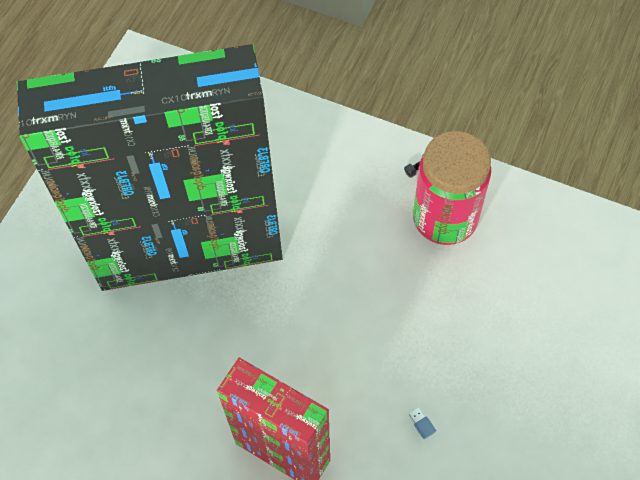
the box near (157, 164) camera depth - 34.4 inches.
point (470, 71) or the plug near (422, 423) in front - The plug near (422, 423).
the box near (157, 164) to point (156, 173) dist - 0.6 inches.
